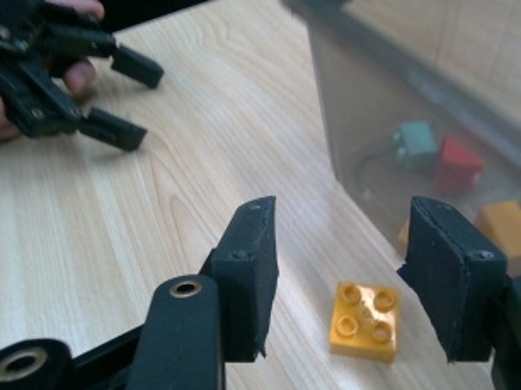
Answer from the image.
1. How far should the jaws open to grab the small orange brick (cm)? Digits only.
3.1
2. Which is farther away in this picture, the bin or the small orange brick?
small orange brick
